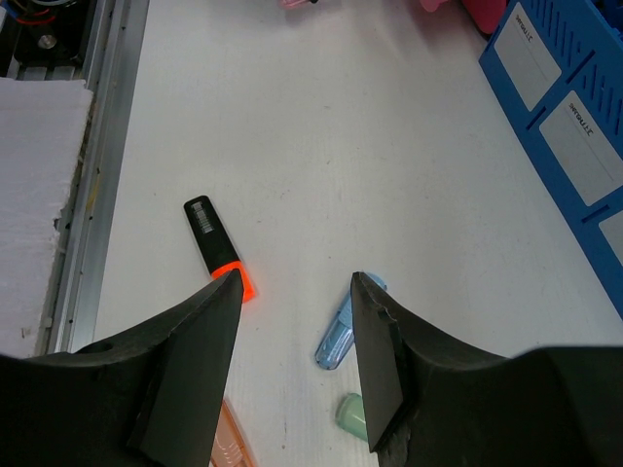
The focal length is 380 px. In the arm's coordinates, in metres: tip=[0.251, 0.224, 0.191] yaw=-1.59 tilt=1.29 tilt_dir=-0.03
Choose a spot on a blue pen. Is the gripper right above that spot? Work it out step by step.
Blue pen: at (338, 340)
Going straight down, the gripper lands at: (293, 343)
Gap right in the image ≈ 0.036 m
Gap up in the image ≈ 0.002 m
Image right, in the arm's axes = (cos(yaw), sin(yaw)) = (cos(-1.59), sin(-1.59)) = (-0.019, -1.000)
Image up, in the arm's axes = (-sin(yaw), cos(yaw)) = (1.000, -0.019)
Move = gap right × image right + gap up × image up = 0.036 × (-0.019, -1.000) + 0.002 × (1.000, -0.019) = (0.001, -0.036) m
Target = tip + move = (0.251, 0.224) + (0.001, -0.036) = (0.252, 0.188) m
Distance to move = √(0.001² + (-0.036)²) = 0.036 m
Lined up (within 0.02 m)? 0.036 ≥ 0.02, so no
